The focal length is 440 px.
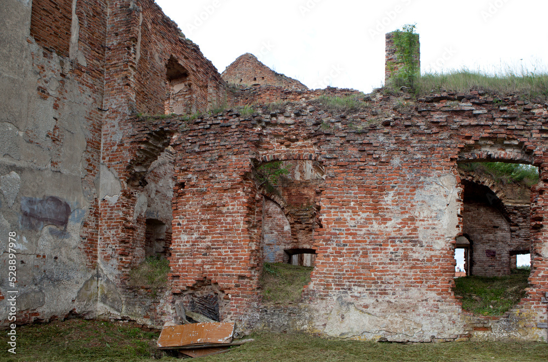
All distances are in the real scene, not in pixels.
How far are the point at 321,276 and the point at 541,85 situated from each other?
4.78m

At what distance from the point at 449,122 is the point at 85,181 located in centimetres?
656

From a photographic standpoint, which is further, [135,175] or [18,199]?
[135,175]

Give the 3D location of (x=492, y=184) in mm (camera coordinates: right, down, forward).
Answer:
(5427, 75, 10812)

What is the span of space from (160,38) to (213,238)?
5.33 meters

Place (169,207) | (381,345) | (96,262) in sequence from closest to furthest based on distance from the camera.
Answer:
(381,345) → (96,262) → (169,207)

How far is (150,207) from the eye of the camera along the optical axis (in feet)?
32.5

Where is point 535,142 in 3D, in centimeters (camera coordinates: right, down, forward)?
(410, -61, 686)

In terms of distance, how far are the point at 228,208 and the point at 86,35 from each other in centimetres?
461

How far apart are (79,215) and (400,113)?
5.98 meters

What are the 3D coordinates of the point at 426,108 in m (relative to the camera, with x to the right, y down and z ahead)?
(2.49, -1.18, 7.12)

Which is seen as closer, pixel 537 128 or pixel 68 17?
pixel 537 128

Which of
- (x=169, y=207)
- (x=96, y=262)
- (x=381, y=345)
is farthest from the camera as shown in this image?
(x=169, y=207)

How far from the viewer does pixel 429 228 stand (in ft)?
22.2

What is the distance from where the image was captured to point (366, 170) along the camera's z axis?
23.1ft

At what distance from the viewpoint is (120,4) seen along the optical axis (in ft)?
30.2

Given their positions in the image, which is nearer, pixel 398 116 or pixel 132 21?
pixel 398 116

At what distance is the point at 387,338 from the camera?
256 inches

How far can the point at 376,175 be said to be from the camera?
7016mm

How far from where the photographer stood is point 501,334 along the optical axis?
6.37 meters

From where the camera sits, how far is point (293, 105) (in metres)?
7.75

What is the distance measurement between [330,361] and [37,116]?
20.0 feet

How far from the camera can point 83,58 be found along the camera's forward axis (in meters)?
8.48
